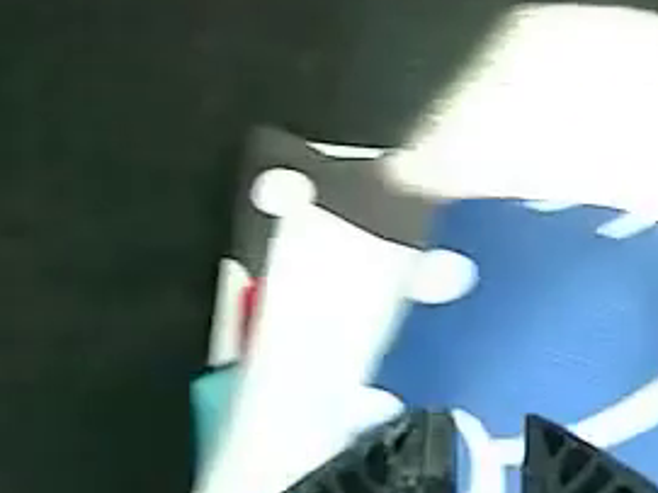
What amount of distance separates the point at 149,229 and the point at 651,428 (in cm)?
12.2

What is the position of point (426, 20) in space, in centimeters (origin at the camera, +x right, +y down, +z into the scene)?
(2.4, -5.6, 27.2)

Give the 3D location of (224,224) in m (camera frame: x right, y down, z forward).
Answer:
(-0.024, -0.005, 0.262)

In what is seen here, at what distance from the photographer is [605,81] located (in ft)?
0.882

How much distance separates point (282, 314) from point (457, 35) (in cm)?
8.9

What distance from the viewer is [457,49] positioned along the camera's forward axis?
27.1 cm

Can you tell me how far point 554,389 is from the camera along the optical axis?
215 mm

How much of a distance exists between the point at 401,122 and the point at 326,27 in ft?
0.095

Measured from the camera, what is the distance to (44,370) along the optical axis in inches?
10.00

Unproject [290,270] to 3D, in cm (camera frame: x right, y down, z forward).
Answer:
(-0.8, 0.5, 23.3)

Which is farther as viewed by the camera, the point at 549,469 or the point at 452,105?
the point at 452,105

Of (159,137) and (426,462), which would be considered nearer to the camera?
(426,462)

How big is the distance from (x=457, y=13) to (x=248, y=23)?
0.051 meters

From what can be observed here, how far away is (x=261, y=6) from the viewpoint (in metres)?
0.271

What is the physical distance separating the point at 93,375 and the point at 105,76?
68mm

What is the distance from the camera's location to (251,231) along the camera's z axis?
0.249 metres

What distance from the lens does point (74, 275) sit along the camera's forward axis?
25.8 cm

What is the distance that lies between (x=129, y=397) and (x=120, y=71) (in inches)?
2.93

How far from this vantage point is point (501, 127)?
26.7 centimetres

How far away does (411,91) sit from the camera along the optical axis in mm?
269

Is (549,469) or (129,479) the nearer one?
(549,469)
